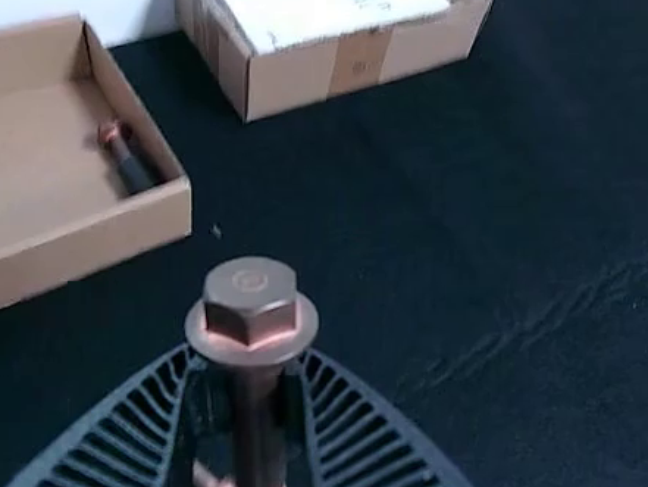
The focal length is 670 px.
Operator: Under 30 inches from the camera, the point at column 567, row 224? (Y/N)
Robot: Y
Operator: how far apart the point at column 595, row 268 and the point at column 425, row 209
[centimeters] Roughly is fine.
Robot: 10 centimeters
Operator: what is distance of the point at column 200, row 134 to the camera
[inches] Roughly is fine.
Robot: 16 inches
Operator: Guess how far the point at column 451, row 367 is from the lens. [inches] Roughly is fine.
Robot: 13 inches
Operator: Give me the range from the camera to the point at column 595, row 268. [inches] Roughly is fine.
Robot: 16 inches
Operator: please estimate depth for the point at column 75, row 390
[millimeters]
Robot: 298 millimeters
